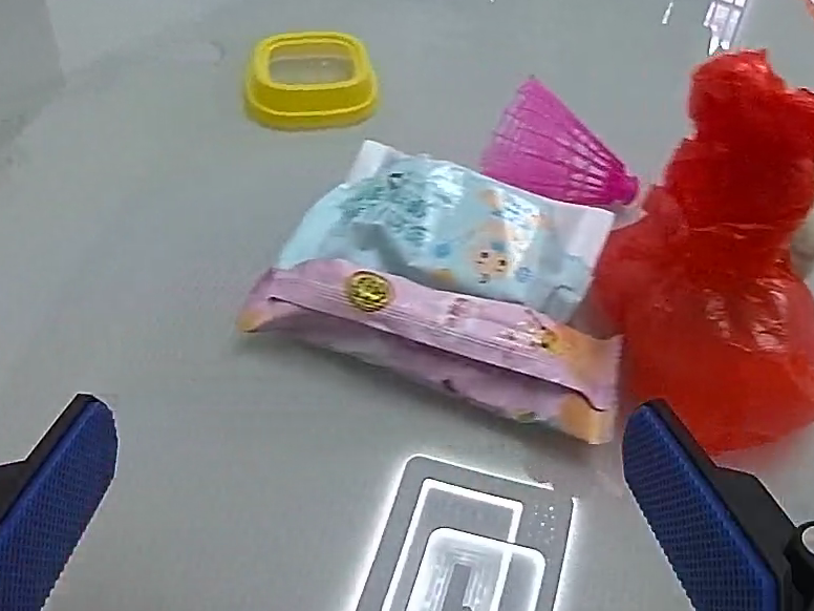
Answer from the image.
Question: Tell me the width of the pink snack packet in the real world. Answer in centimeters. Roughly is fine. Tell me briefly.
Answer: About 3 cm.

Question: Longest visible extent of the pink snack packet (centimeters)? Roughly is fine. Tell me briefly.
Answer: 13 cm, roughly.

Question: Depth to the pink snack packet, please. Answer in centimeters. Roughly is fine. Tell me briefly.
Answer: Looks like 20 cm.

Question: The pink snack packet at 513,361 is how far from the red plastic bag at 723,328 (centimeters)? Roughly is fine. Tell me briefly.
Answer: Best guess: 7 cm.

